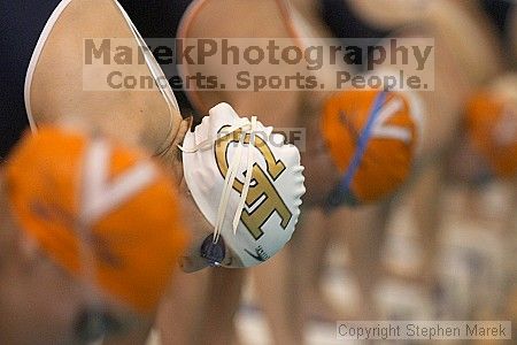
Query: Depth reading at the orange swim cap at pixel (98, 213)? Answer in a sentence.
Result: Looking through the camera, the orange swim cap at pixel (98, 213) is about 1.30 metres away.
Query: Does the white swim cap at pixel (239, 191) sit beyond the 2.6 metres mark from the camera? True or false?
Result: False.
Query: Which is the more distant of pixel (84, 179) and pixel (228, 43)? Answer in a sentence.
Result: Out of pixel (84, 179) and pixel (228, 43), the one further from the camera is pixel (228, 43).
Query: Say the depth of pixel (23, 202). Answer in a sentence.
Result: In this image, the depth of pixel (23, 202) is roughly 1.29 metres.
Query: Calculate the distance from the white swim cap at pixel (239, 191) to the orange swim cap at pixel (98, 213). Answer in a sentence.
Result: The Euclidean distance from the white swim cap at pixel (239, 191) to the orange swim cap at pixel (98, 213) measures 0.33 metres.
